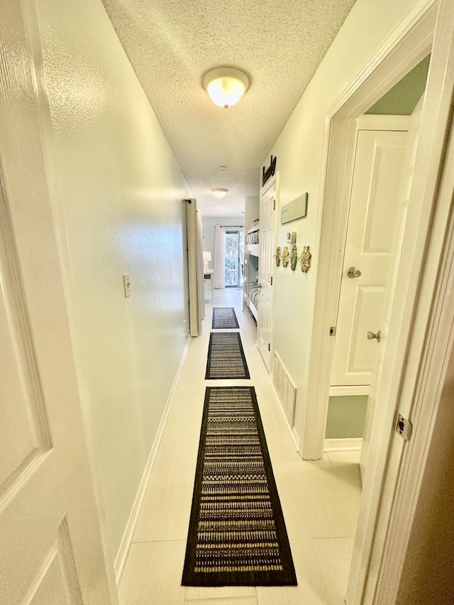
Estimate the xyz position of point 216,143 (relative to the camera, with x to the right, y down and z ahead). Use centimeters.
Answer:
(-11, -157, 237)

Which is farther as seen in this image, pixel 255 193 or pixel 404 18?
pixel 255 193

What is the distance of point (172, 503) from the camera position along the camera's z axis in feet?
4.52

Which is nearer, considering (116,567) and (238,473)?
(116,567)

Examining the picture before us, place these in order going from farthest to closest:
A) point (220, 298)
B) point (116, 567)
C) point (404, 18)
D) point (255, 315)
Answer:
point (220, 298) → point (255, 315) → point (116, 567) → point (404, 18)

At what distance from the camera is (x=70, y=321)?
611 mm

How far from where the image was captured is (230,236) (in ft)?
26.8

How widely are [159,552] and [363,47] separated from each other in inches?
94.5

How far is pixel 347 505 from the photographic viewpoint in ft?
4.51

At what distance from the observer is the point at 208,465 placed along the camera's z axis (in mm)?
1628

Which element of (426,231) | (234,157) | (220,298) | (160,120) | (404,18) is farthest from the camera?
(220,298)

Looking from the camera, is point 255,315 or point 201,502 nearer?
point 201,502

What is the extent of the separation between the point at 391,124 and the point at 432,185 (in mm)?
1138

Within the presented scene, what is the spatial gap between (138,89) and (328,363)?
2.04 m

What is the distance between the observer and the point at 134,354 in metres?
1.35

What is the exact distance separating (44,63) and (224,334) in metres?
3.63

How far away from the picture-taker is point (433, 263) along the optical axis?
60 cm

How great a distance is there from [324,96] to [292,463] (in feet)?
7.37

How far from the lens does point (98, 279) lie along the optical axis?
3.14 feet

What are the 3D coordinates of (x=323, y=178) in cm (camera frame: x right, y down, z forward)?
(53, -68, 132)

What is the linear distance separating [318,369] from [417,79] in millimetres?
1645

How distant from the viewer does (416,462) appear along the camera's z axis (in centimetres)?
68

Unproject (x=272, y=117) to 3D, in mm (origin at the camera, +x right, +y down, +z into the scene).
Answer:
(363, -1469, 1905)
